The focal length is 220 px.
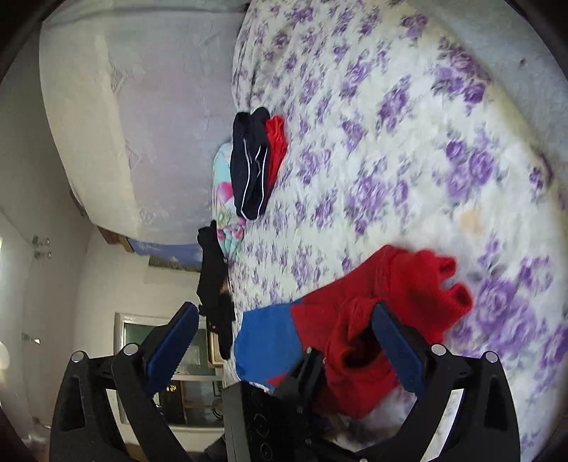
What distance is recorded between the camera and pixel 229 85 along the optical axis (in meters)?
0.628

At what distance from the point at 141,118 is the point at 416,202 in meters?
1.015

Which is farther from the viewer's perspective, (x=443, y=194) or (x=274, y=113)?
(x=274, y=113)

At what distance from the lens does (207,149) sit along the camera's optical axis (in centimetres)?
89.7

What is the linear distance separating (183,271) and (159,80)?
6.132 feet

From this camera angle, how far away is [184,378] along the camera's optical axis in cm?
166.2

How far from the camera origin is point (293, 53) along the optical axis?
0.395m

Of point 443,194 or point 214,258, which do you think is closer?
point 443,194

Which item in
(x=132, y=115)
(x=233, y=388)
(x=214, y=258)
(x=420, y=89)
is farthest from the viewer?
(x=214, y=258)

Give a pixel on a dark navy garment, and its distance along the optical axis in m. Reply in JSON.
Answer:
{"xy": [249, 167], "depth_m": 0.470}

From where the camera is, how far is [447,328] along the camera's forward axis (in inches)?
3.69

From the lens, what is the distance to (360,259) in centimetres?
20.5

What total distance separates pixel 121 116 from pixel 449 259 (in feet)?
3.636

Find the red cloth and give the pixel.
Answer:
(359, 341)

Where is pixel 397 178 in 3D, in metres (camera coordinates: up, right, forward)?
(0.052, 0.092, 0.158)

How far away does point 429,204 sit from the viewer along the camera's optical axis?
4.94 inches

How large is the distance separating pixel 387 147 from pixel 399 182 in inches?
1.57

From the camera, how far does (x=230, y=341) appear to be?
3.336 feet

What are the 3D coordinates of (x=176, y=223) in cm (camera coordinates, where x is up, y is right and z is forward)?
(12.4, -70.8, 130.9)
